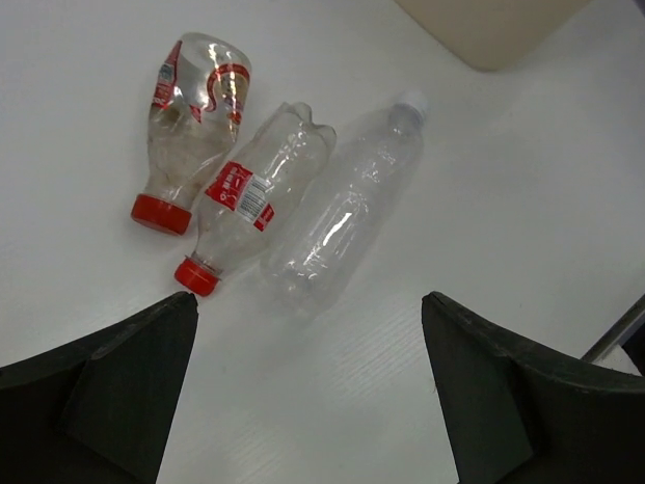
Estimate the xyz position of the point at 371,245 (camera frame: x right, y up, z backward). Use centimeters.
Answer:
(4.3, -0.3, -35.7)

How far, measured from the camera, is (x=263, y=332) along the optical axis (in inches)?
12.47

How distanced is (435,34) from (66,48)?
343 millimetres

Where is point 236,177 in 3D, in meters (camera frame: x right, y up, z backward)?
(-0.061, 0.046, -0.288)

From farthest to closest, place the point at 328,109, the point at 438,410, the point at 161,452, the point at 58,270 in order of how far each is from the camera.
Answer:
the point at 328,109 > the point at 438,410 > the point at 58,270 > the point at 161,452

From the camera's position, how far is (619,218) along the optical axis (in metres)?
0.44

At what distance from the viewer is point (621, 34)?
1.672ft

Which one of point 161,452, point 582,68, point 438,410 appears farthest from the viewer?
point 582,68

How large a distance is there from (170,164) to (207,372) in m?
0.15

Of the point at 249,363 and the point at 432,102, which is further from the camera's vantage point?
the point at 432,102

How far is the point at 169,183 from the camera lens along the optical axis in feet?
0.95

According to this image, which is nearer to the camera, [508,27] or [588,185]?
[508,27]

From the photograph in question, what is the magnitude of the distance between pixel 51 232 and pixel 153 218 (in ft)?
0.27

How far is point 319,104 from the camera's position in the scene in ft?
1.23

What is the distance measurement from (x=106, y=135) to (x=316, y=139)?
165mm

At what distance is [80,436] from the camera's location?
77 millimetres

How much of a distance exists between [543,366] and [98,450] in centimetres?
9.1

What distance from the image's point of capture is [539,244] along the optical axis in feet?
1.33

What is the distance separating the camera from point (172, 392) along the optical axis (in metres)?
0.12

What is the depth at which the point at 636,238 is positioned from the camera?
44.0 centimetres

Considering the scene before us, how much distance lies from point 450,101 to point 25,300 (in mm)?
407

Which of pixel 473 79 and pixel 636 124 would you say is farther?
pixel 636 124

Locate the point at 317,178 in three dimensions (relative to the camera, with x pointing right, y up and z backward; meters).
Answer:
(-0.004, 0.050, -0.319)
